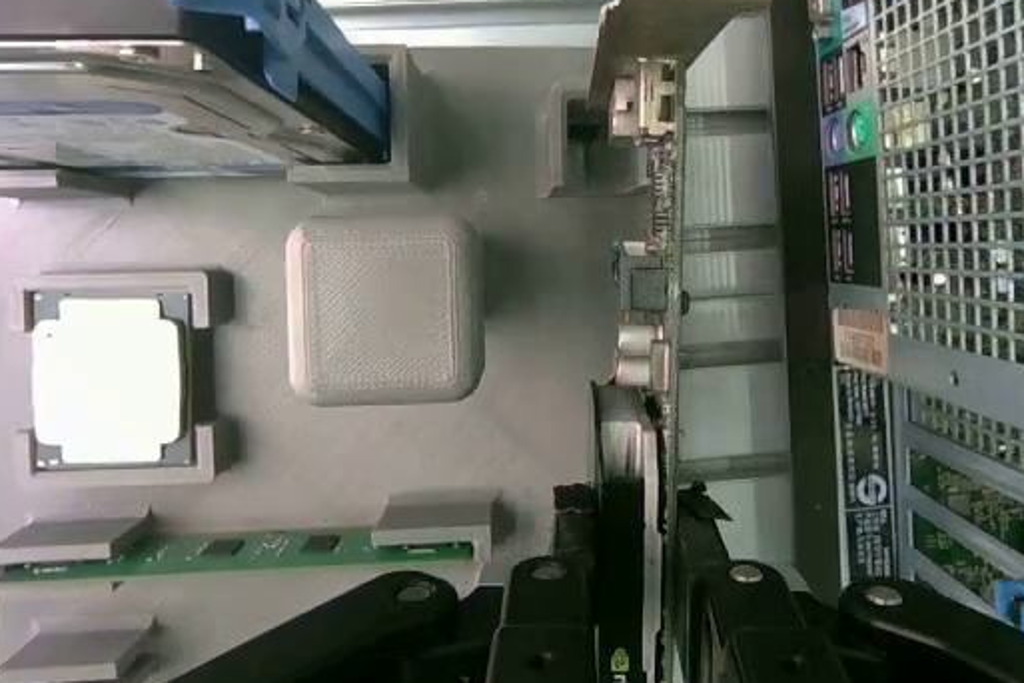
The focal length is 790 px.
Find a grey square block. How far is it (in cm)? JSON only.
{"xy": [384, 286], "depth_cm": 11.8}
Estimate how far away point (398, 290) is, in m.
0.12
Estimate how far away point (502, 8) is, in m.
0.26
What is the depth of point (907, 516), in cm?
25.5
